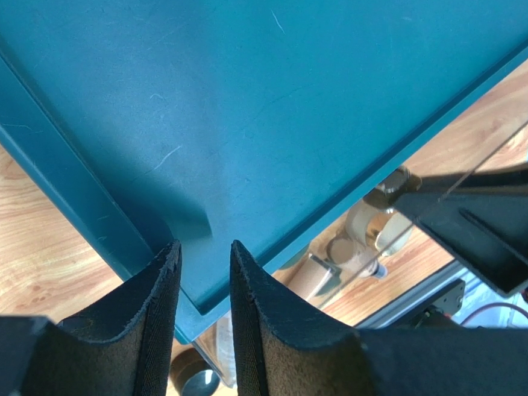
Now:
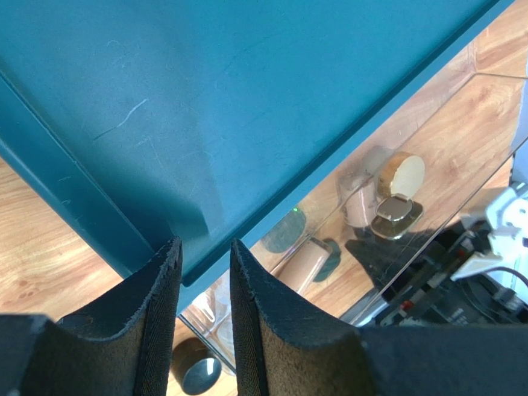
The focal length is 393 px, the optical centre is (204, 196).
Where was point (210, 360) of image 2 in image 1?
[208, 372]
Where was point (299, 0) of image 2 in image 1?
[326, 58]
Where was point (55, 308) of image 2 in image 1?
[63, 313]
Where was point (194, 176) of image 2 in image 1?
[217, 216]
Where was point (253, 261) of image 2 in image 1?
on the gripper
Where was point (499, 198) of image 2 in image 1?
hidden
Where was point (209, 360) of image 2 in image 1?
[208, 372]
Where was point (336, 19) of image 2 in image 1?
[359, 74]
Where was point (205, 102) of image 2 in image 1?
[232, 150]
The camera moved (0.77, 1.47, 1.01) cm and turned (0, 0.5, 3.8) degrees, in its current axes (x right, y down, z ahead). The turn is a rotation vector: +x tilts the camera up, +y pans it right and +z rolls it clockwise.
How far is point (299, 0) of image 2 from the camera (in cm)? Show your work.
In image 1: (326, 58)
Lens distortion: small
Without the rotation = (326, 58) rotated by (0, -0.5, -3.8) degrees = (313, 51)
Parallax in y = 51 - 0 = 51 px
Pixels from centre = 51 - 196 = -145 px
Depth = (focal length * move down - pixels from centre * move ahead) / parallax = (393 * 1.47 - (-145) * 1.01) / 51 = (577.71 - (-146.45)) / 51 = 724.16 / 51 = 14.2 cm
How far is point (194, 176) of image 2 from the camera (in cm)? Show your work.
In image 1: (217, 216)
Lens distortion: small
Without the rotation = (217, 216) rotated by (0, -0.5, -3.8) degrees = (215, 215)
Parallax in y = 215 - 176 = 39 px
Pixels from centre = 215 - 196 = 19 px
Depth = (focal length * move down - pixels from centre * move ahead) / parallax = (393 * 1.47 - 19 * 1.01) / 39 = (577.71 - 19.19) / 39 = 558.52 / 39 = 14.3 cm
